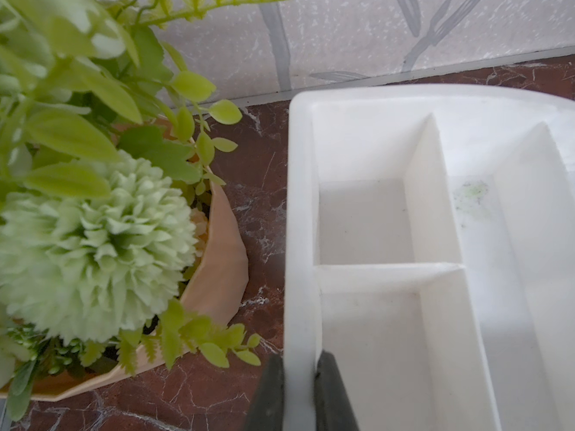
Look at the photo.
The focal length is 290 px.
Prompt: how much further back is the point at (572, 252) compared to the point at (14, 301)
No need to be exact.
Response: 25 millimeters

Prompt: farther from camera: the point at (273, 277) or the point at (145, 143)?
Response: The point at (273, 277)

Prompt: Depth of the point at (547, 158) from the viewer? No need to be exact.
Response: 128 millimeters

